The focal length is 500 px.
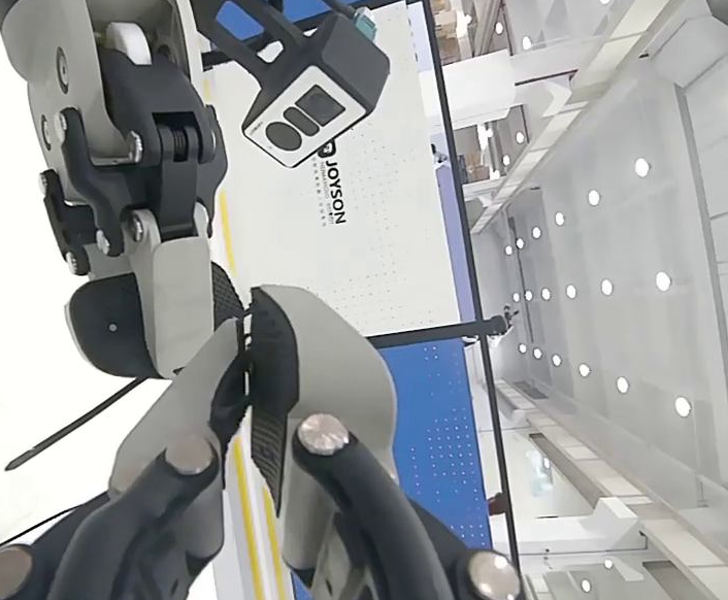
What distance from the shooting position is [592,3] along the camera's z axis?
4.277 meters

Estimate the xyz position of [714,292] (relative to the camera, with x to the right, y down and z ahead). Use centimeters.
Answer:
(249.3, -6.8, 402.6)

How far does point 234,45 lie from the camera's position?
217mm

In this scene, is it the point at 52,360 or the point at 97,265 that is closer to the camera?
the point at 97,265

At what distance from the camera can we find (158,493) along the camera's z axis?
0.073 meters

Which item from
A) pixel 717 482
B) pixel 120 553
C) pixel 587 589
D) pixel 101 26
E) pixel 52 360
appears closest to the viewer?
pixel 120 553

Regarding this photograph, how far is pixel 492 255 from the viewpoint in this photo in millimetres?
6606

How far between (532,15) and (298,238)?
4.759 metres

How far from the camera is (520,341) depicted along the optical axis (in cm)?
692.1

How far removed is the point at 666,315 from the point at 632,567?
205.9 centimetres

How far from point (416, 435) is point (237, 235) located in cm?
89.8

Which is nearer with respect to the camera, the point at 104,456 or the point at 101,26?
the point at 101,26

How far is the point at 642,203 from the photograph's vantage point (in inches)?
184.34

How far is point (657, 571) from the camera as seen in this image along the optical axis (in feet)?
14.670

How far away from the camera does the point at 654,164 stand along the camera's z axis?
4.448 m

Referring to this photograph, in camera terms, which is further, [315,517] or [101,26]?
[101,26]

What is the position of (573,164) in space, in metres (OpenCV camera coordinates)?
(2.148, -1.431, 5.589)

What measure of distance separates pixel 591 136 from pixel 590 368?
8.026 ft

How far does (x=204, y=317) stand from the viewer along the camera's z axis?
0.156m

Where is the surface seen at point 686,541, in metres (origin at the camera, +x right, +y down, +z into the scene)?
(2.289, 1.724, 4.030)

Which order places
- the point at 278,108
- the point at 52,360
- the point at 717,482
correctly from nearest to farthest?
1. the point at 278,108
2. the point at 52,360
3. the point at 717,482

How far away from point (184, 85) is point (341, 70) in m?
0.087

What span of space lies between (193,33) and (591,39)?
192.46 inches
